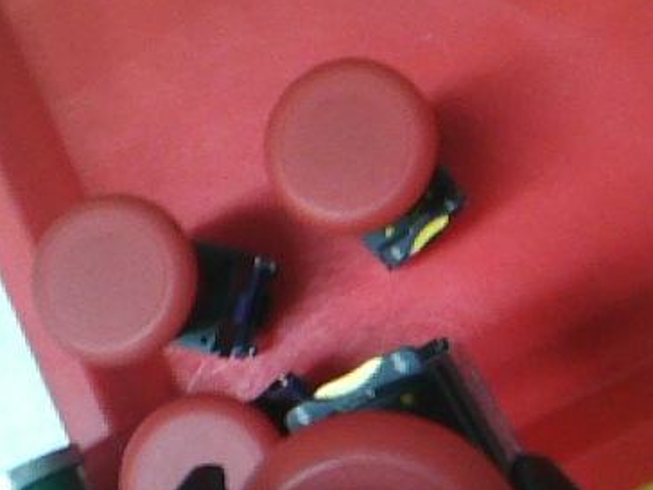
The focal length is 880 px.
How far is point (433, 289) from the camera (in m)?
0.259
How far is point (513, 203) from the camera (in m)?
0.258
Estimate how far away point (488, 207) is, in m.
0.259
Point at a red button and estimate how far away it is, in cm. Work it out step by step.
Location: (354, 135)
Opposite edges: (266, 146), (436, 146)
Apparent size = 436 - 266 = 170 px
Real size ~ 3.7 cm
Distance = focal length * real size / apparent size = 880 * 3.7 / 170 = 19.2 cm
